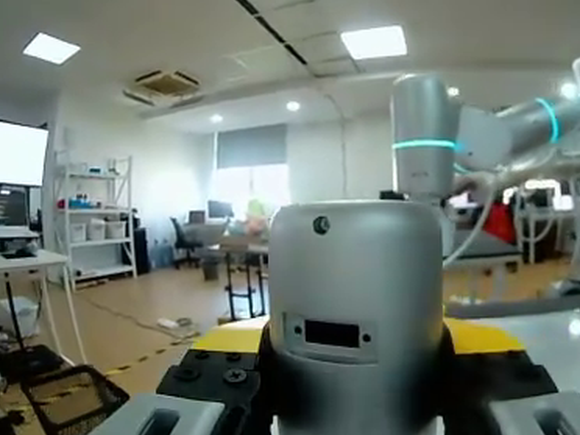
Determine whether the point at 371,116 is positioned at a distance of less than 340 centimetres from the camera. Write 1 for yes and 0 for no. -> 0
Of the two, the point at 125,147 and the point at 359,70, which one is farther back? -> the point at 125,147
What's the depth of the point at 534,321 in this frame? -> about 46 centimetres
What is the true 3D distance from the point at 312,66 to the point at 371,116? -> about 187 centimetres
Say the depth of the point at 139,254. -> about 488 centimetres
